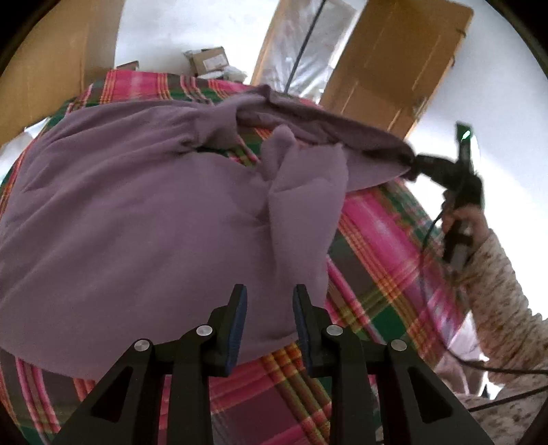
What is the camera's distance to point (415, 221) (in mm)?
324

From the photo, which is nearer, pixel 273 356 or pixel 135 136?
pixel 273 356

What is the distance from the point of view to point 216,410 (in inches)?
3.89

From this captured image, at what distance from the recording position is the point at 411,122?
3.263 ft

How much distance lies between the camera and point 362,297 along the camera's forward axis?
18.8cm

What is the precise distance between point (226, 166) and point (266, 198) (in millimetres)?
65

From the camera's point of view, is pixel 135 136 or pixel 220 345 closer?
pixel 220 345

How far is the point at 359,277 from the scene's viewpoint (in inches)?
8.00

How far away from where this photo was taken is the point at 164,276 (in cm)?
14.3

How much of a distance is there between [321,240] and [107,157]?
9.85 inches

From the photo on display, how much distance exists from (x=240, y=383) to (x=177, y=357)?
8.0cm

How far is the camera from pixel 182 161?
0.216 metres

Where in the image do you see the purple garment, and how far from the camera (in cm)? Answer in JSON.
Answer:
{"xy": [136, 219], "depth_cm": 16.2}

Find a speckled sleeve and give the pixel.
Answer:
(504, 298)

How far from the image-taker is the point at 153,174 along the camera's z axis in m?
0.194

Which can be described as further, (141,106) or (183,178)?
(141,106)

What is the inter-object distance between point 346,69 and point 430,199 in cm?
131.0

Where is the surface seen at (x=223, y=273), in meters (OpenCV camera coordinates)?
(-0.038, 0.029, 0.158)

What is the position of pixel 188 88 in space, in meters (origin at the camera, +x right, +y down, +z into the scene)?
(-0.210, -0.370, 0.405)
